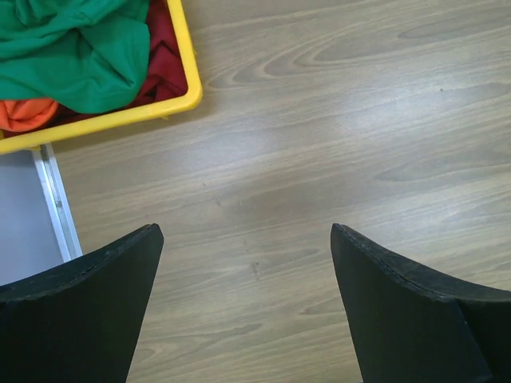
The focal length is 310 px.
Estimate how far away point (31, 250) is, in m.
0.35
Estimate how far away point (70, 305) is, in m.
0.08
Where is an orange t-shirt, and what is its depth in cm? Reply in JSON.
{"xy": [24, 112], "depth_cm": 27.1}
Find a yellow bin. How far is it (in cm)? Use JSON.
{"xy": [120, 119], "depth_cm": 28.9}
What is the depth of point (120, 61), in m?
0.26
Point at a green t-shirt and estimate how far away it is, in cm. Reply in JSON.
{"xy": [73, 48], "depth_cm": 26.4}
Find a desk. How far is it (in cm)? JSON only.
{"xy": [335, 120], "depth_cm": 34.9}
